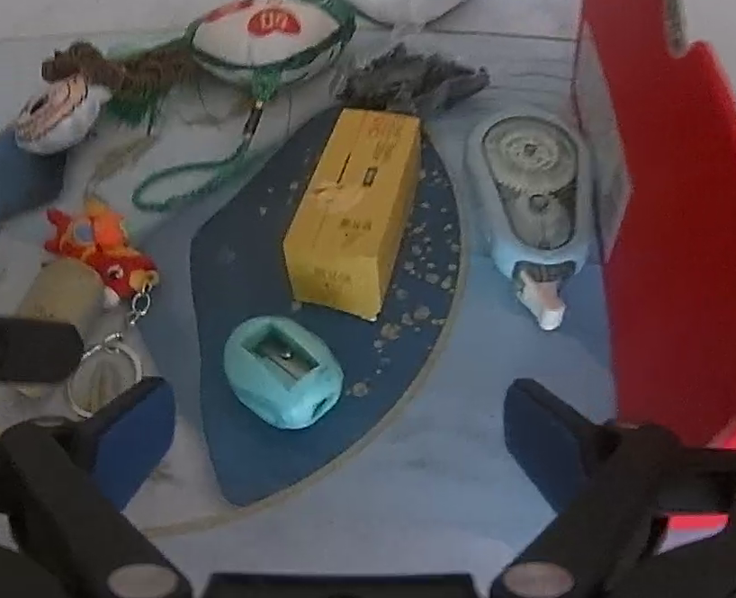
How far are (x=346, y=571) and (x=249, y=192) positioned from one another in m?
0.154

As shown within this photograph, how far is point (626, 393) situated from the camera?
196 mm

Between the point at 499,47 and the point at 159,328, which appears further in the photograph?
the point at 499,47

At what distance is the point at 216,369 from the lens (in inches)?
8.71

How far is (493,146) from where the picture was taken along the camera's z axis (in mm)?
256

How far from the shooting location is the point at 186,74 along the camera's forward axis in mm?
294

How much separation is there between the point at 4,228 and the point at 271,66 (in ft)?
0.452

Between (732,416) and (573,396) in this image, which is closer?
(732,416)

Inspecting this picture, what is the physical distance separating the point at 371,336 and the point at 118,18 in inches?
10.53

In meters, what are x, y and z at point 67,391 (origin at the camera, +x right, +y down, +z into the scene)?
(-0.104, 0.034, 0.217)

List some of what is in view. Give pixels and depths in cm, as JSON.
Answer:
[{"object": "yellow rectangular carton", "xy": [354, 214], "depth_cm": 21.6}, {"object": "teal egg-shaped plastic sharpener", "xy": [281, 371], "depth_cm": 20.1}]

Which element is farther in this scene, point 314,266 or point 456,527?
point 314,266

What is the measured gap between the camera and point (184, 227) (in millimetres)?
258

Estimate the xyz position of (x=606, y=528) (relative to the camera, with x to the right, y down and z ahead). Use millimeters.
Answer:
(27, 26, 69)

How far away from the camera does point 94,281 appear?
222mm

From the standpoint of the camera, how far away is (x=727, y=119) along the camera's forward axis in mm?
125

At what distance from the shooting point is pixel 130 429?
0.107 m

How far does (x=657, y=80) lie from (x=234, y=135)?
186mm
